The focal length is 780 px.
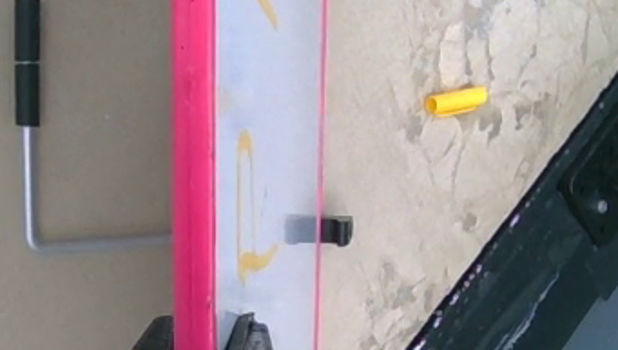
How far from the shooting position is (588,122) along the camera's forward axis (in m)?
0.564

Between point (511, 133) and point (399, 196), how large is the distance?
4.06 inches

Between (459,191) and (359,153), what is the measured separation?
0.087 metres

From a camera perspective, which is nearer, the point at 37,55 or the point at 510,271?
the point at 37,55

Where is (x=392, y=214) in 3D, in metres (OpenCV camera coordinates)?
(0.048, 0.024, 0.465)

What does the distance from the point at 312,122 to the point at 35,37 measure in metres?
0.156

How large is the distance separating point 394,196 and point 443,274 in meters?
0.069

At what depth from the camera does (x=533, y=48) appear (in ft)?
1.717

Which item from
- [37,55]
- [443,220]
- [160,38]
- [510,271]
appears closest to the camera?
[37,55]

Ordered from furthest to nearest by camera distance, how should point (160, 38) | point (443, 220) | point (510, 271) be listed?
1. point (510, 271)
2. point (443, 220)
3. point (160, 38)

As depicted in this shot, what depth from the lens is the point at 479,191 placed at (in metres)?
0.508

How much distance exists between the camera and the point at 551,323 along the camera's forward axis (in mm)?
561

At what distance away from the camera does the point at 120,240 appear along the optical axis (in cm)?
36.1

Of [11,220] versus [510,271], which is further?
[510,271]

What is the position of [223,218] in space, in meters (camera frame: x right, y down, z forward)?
(-0.013, 0.006, 0.113)

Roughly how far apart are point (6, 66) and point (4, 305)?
104 millimetres

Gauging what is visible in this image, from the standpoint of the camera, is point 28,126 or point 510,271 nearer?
point 28,126

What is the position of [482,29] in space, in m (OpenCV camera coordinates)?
(0.106, -0.089, 0.493)

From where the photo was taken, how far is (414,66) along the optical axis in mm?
462

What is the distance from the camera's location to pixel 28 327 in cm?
33.9

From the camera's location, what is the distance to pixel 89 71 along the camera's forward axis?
13.57 inches

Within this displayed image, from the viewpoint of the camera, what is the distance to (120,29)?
1.153 ft

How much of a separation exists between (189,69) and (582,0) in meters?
0.497
